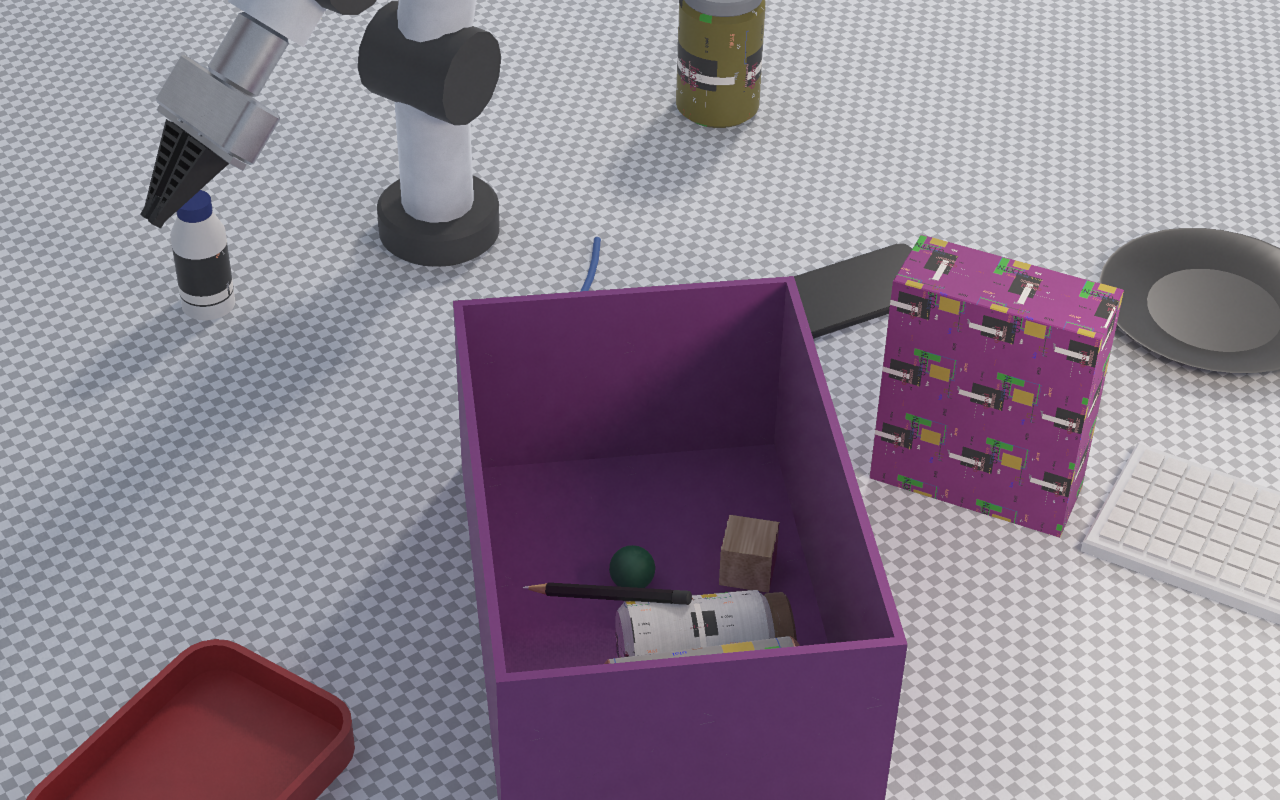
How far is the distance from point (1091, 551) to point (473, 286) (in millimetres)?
593

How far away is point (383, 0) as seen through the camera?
2247 millimetres

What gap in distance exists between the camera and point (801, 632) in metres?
1.57

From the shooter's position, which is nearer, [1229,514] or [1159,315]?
[1229,514]

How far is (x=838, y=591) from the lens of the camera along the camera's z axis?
4.969ft

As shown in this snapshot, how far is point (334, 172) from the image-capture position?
2011mm

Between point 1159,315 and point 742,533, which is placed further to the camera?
point 1159,315

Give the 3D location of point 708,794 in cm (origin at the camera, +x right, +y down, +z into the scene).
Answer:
(4.6, 26.2, 141.6)

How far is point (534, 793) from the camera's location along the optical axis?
139.0 cm

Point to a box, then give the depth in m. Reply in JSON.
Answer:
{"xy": [992, 383], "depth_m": 1.592}

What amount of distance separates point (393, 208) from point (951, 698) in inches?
27.56

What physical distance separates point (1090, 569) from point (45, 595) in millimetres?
792

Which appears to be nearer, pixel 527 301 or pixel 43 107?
pixel 527 301

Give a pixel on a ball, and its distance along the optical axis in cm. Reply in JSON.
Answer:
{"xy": [632, 567], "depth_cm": 158.1}

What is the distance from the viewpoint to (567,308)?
5.275ft

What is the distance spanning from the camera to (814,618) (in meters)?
1.59

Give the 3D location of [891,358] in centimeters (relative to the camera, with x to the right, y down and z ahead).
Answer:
(19.1, -3.2, 161.9)

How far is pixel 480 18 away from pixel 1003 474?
2.832 feet

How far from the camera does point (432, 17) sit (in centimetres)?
177.2
